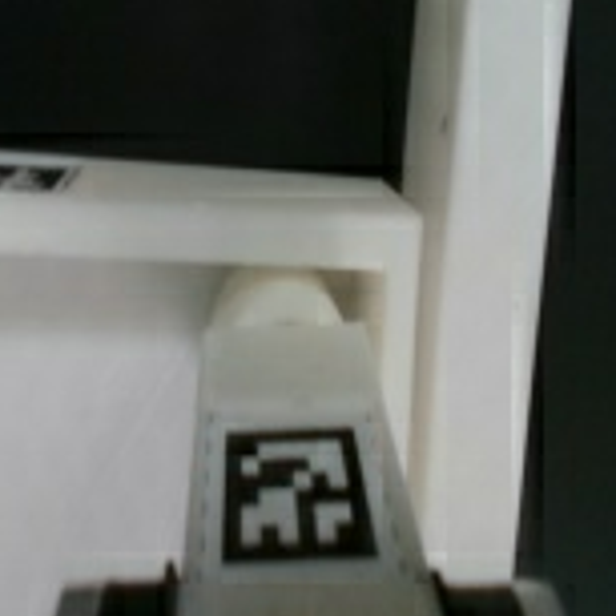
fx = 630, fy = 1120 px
Of point (110, 360) and point (561, 432), which sits deeper in the scene?
Point (561, 432).
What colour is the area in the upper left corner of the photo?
Black
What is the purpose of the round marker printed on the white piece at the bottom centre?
The marker on that piece is square rather than round, and its purpose is not stated in the photo.
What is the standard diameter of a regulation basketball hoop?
18 inches (about 46 cm)
Point (10, 175) — depth, in cm? Round it. Write numbers in words.
Eleven centimetres.
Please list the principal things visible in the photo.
White parts, square patterned markers, gripper edges, dark background
Tell me: the slab at (86, 328) or point (569, 525), which is nearer the camera?
The slab at (86, 328).
